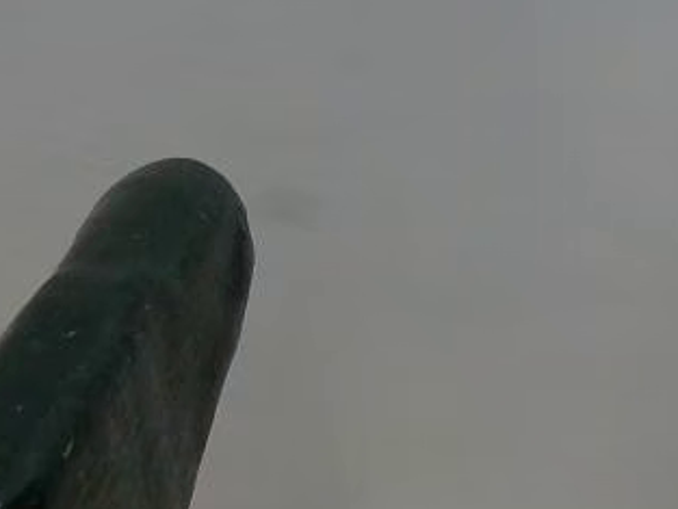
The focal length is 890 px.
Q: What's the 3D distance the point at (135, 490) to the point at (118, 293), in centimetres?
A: ~1.6 centimetres
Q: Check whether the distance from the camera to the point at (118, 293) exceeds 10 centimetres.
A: no
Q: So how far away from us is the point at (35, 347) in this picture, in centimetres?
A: ~6.9 centimetres
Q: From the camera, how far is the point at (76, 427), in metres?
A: ~0.064 metres
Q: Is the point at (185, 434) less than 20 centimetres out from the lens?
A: yes
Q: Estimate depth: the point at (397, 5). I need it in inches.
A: ~12.6 inches
